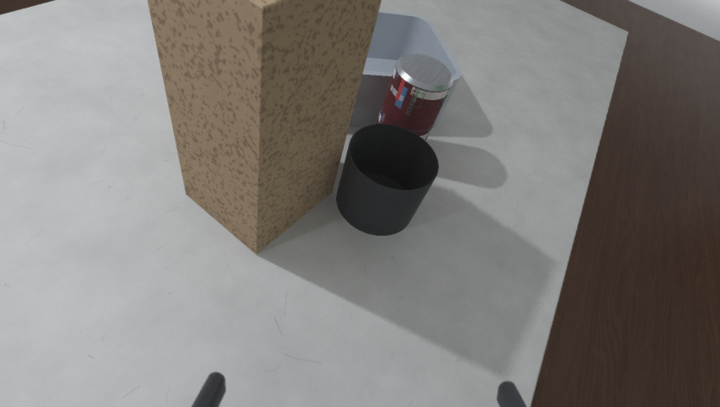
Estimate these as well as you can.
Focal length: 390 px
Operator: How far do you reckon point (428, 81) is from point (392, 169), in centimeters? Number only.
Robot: 10.9
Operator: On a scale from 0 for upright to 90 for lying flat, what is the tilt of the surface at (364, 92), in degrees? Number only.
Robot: 0
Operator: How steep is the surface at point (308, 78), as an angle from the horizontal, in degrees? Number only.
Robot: 90
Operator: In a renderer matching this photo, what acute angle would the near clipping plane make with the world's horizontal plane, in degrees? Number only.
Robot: 40
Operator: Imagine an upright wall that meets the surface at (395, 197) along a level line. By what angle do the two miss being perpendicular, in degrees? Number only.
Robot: 89
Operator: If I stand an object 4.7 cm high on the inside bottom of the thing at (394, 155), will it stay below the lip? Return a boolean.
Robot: true
